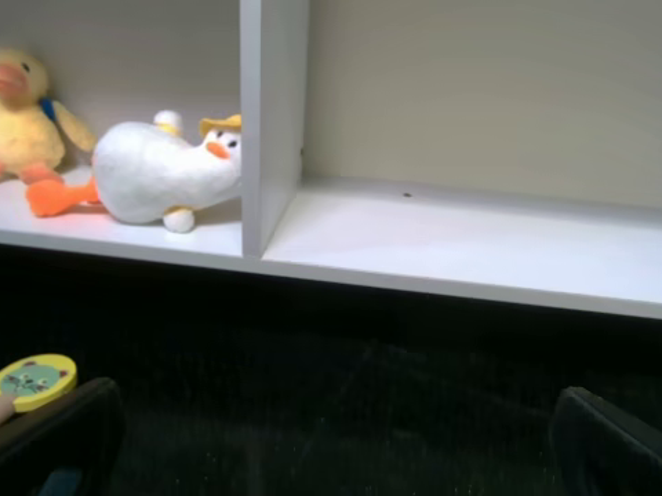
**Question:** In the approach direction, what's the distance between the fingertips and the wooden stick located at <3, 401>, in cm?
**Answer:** 12.1 centimetres

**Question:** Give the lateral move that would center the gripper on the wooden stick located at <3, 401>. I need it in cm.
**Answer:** left 20.8 centimetres

